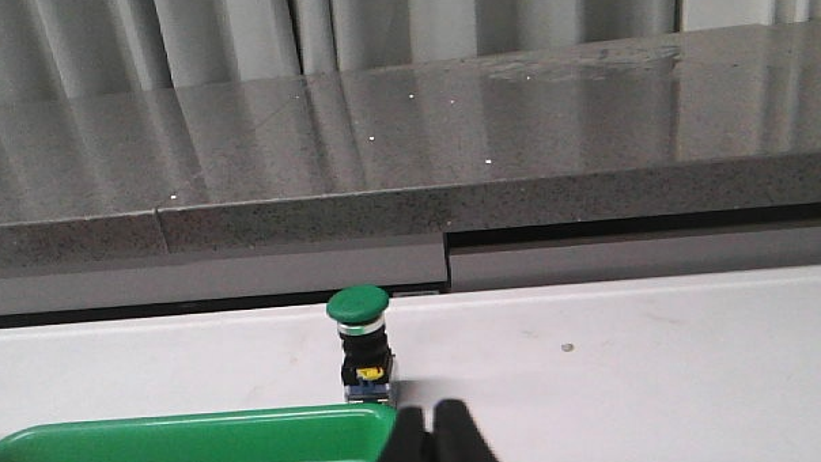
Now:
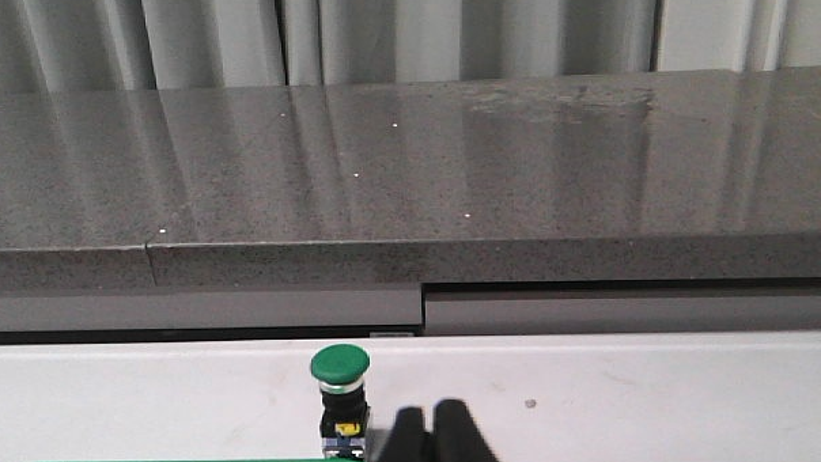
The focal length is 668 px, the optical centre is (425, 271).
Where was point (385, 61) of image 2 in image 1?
[399, 44]
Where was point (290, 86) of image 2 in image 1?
[305, 75]
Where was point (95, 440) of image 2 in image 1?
[110, 407]
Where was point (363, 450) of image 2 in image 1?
[389, 398]
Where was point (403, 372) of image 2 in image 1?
[429, 327]
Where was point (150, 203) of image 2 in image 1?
[162, 176]
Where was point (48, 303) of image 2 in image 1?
[62, 280]
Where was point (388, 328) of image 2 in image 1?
[411, 287]
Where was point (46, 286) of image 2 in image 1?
[58, 259]
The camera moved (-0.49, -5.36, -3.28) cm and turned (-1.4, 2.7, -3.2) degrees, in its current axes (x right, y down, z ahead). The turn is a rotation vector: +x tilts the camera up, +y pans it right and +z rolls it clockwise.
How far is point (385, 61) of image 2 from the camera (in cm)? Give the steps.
Match in image 1: (399, 44)
Lens distortion: small
With the camera's turn undone = (399, 44) rotated by (1.4, -2.7, 3.2) degrees = (380, 23)
Shift in y = 23 - 61 = -38 px
Pixels from centre = 23 - 271 = -248 px
Depth = (focal length · move down - pixels from centre · move ahead) / shift = (668 · (-5.36) - (-248) · (-3.28)) / (-38) = (-3580.48 - 813.44) / (-38) = -4393.92 / (-38) = 115.6 cm
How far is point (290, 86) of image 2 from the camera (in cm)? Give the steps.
Match in image 1: (305, 75)
Lens distortion: small
With the camera's turn undone = (305, 75) rotated by (1.4, -2.7, 3.2) degrees = (283, 48)
Shift in y = 48 - 86 = -38 px
Pixels from centre = 48 - 271 = -223 px
Depth = (focal length · move down - pixels from centre · move ahead) / shift = (668 · (-5.36) - (-223) · (-3.28)) / (-38) = (-3580.48 - 731.44) / (-38) = -4311.92 / (-38) = 113.5 cm
